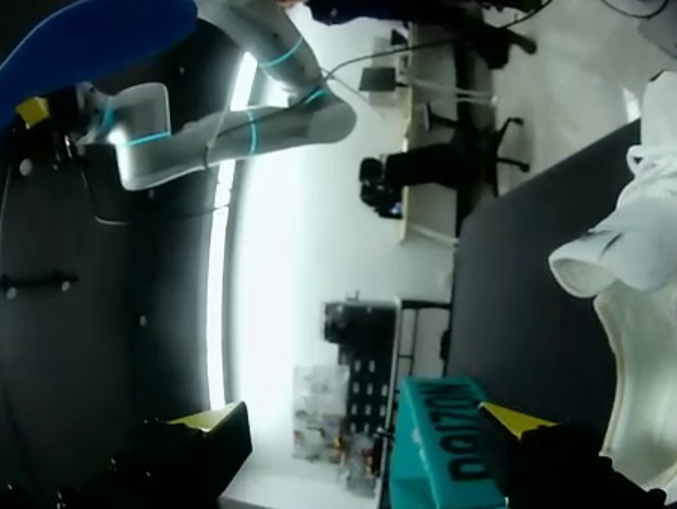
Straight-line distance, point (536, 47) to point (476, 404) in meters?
Roughly 2.25 meters
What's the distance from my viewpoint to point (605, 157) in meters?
Roughly 0.24 meters
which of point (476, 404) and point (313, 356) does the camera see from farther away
Point (313, 356)
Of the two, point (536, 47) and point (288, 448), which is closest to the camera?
Point (536, 47)
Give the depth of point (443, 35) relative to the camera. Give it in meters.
Roughly 3.16 meters
